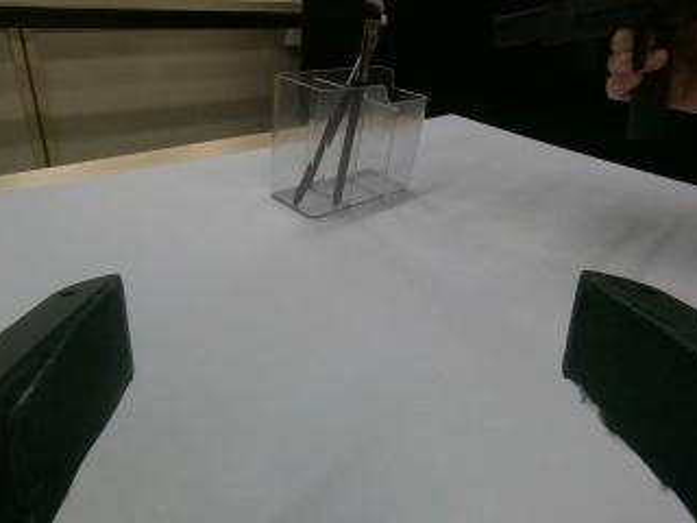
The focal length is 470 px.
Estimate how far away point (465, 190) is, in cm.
45.7
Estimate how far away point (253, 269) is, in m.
0.309
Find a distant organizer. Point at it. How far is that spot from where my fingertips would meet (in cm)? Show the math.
Where the fingertips would meet: at (341, 293), depth ≈ 11.4 cm
Distant organizer: at (384, 120), depth ≈ 37.5 cm
Ahead = object depth - fingertip depth = 37.5 - 11.4 = 26.1 cm
Right of the fingertips ≈ 5.6 cm
Down from the fingertips ≈ -12.0 cm
Total distance = √(ahead² + right² + down²) = √(26.1² + 5.6² + (-12.0)²) = 29.3 cm
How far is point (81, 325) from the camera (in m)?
0.076
